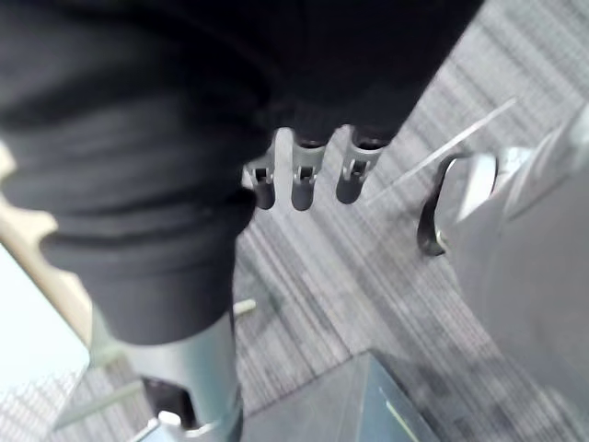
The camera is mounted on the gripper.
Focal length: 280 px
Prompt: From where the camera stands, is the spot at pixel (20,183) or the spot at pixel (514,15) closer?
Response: The spot at pixel (20,183), by the look of it.

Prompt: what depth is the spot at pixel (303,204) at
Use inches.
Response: 6.8 inches or so.

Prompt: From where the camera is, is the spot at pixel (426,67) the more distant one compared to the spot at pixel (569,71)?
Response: No

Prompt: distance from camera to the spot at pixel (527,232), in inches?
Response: Approximately 5.8 inches.

